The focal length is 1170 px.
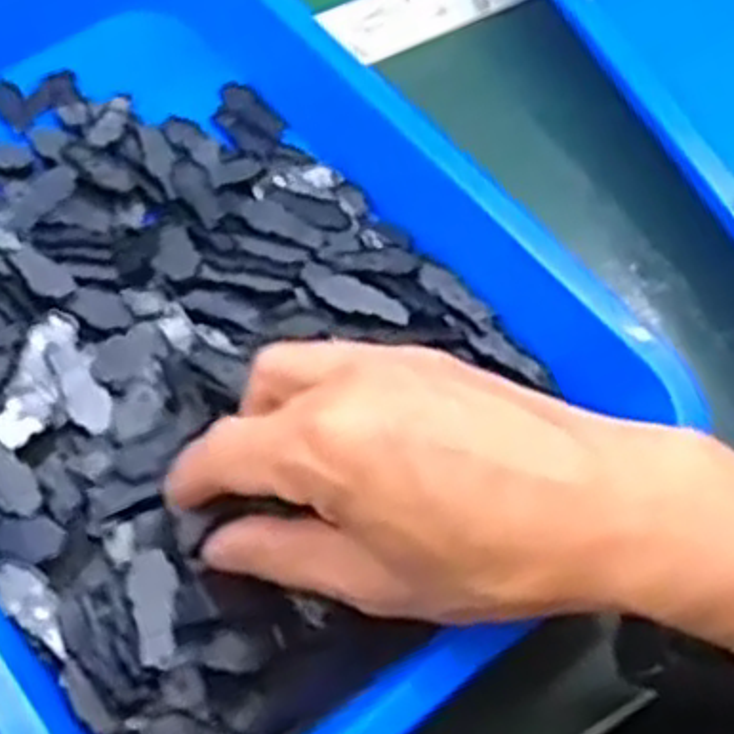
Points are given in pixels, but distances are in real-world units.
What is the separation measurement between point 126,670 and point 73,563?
4.3 cm

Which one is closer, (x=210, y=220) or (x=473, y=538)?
(x=473, y=538)

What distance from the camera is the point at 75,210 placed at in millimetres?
494

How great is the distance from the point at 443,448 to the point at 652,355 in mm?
136

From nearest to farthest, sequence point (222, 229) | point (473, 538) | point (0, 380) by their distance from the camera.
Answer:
point (473, 538) < point (0, 380) < point (222, 229)

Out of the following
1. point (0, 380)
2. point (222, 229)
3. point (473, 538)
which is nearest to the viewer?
point (473, 538)

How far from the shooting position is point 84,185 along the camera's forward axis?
497mm

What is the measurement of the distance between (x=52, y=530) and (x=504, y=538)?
0.536 feet

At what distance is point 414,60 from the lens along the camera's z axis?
58.7 cm

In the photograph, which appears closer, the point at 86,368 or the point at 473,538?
the point at 473,538

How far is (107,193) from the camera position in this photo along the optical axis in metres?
0.496

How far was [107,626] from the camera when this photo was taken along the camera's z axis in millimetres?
401

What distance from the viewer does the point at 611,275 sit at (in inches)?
20.50

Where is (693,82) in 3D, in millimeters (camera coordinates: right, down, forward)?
(203, -178, 735)

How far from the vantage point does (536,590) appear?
349 mm

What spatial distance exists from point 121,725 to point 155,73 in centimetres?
30.6

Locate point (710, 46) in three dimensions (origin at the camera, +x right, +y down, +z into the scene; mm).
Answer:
(210, -197, 719)

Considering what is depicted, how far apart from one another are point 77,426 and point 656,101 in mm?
279

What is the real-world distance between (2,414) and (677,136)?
0.301m

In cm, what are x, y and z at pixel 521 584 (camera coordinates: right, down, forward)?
(4.3, 6.1, 34.9)

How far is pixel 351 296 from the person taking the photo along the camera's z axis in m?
0.472

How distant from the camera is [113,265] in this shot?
46.5 cm

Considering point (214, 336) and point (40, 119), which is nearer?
point (214, 336)
